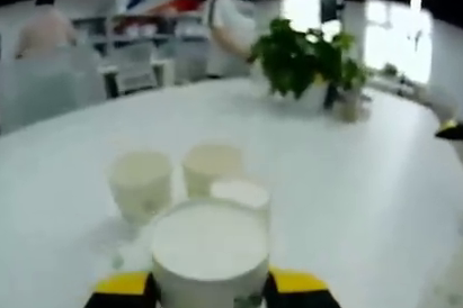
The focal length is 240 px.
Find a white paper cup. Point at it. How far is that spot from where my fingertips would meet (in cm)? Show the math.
Where the fingertips would meet: pixel (198, 262), depth ≈ 12.4 cm
White paper cup: pixel (140, 177), depth ≈ 21.9 cm
Forward = object depth - fingertip depth = 21.9 - 12.4 = 9.5 cm
Right of the fingertips ≈ -5.6 cm
Down from the fingertips ≈ -4.4 cm
Total distance = √(forward² + right² + down²) = √(9.5² + (-5.6)² + (-4.4)²) = 11.9 cm
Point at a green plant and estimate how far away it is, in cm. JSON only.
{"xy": [295, 59], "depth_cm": 58.4}
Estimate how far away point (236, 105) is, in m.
0.77
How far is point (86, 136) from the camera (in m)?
0.55
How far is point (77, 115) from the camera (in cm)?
74.5
